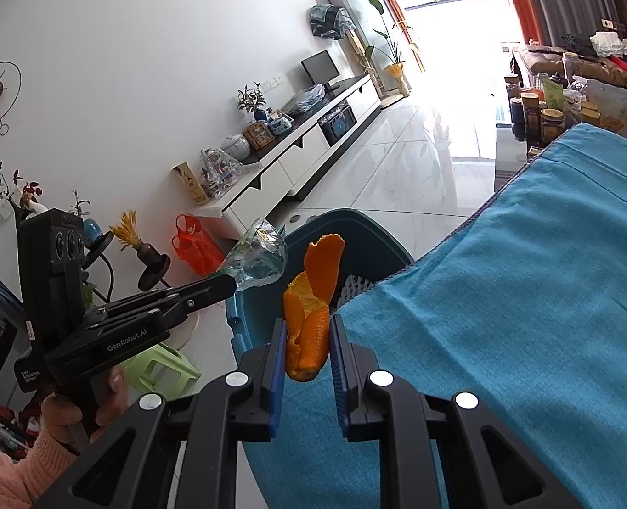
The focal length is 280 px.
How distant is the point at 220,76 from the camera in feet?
5.472

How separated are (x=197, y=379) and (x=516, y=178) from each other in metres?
1.425

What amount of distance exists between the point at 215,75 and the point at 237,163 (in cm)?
73.4

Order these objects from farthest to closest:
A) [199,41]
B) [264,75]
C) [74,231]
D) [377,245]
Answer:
1. [264,75]
2. [199,41]
3. [377,245]
4. [74,231]

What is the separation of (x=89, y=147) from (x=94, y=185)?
0.234 meters

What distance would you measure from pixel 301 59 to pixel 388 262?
8.649 ft

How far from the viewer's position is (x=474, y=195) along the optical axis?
1.275 m

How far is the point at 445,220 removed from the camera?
1255 mm

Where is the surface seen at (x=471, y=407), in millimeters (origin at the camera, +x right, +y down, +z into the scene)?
(46, 44, 63)

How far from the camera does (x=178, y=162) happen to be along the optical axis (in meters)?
1.579

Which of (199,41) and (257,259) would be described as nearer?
(257,259)

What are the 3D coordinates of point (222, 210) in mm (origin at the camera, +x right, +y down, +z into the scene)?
(-506, -244, 1509)

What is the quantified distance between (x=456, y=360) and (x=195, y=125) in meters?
1.948

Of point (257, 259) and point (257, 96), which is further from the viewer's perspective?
point (257, 96)

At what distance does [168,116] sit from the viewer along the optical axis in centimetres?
146.9

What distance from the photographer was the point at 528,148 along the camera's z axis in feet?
2.325

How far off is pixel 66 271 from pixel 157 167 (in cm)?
164.5

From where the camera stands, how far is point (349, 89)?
219.1 cm

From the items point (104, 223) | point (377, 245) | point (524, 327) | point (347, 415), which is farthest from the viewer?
point (104, 223)

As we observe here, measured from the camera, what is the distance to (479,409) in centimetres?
6.2

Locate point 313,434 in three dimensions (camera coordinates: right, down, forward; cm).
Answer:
(0.0, 9.5, 12.7)

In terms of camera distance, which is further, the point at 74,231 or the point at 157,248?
the point at 157,248

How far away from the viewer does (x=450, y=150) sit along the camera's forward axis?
1.648 m
